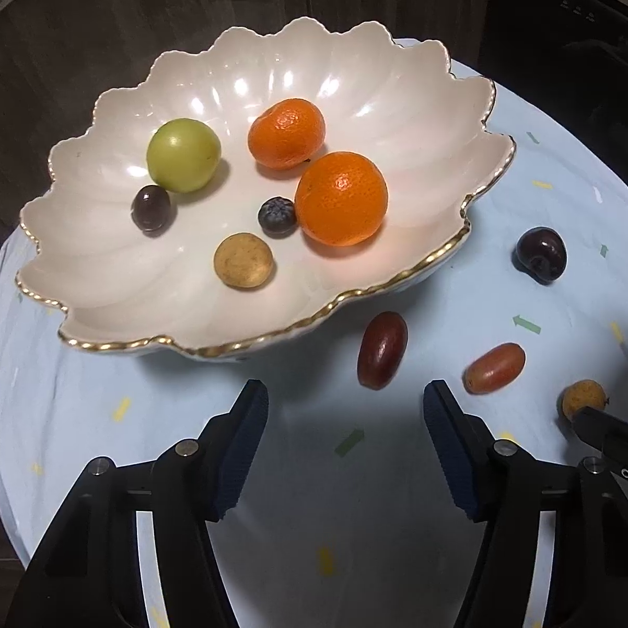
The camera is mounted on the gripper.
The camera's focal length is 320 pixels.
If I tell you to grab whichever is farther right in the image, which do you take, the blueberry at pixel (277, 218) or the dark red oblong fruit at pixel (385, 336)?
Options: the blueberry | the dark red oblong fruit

the dark red oblong fruit

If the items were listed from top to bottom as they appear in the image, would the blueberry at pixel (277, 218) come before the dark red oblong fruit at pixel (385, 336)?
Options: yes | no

yes

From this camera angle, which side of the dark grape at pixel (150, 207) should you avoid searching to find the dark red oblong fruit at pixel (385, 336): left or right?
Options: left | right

left

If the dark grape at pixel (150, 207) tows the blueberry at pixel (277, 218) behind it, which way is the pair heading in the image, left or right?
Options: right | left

left

